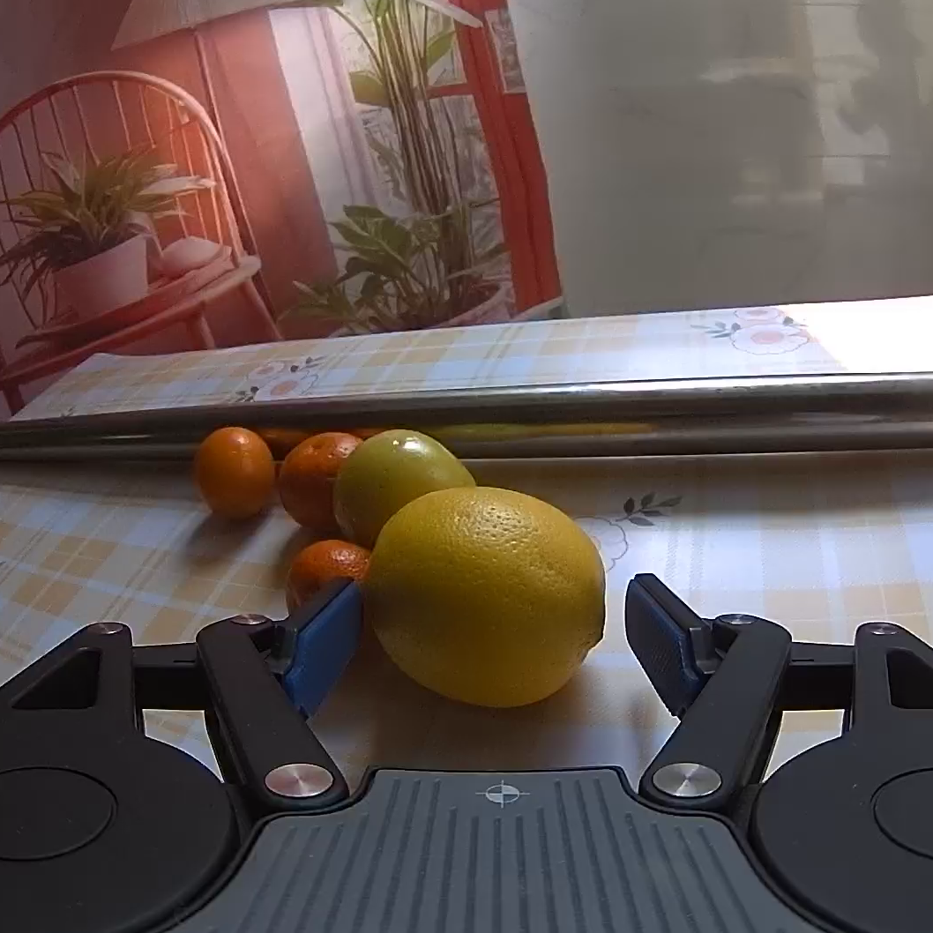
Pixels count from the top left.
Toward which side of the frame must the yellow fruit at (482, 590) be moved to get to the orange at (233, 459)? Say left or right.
left
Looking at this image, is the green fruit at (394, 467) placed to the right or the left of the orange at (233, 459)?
right
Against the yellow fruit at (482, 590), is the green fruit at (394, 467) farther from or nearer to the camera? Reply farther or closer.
farther
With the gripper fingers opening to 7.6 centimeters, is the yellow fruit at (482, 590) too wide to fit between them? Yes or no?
no
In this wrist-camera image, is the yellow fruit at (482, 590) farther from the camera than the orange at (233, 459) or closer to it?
closer
